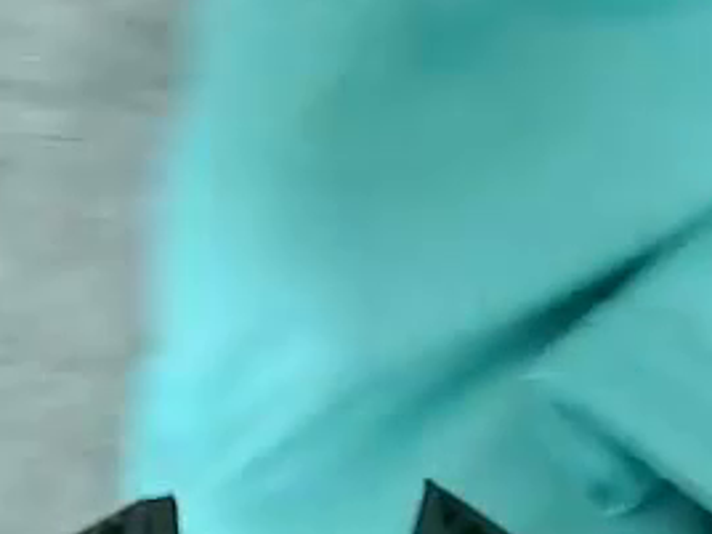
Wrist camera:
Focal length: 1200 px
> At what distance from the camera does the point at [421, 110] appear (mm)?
208mm
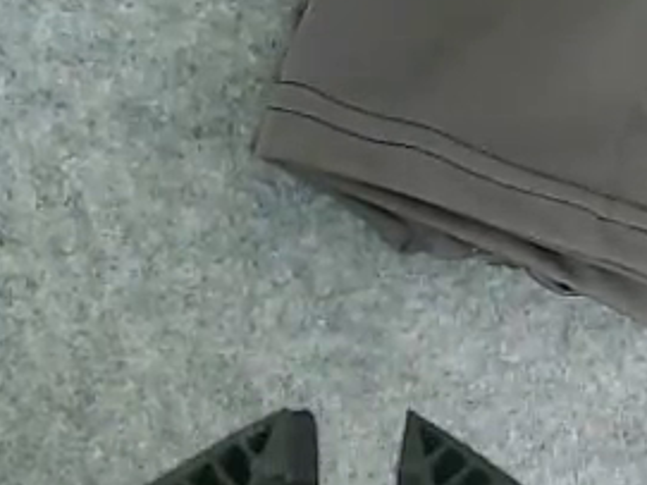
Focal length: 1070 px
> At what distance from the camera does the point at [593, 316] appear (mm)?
299mm
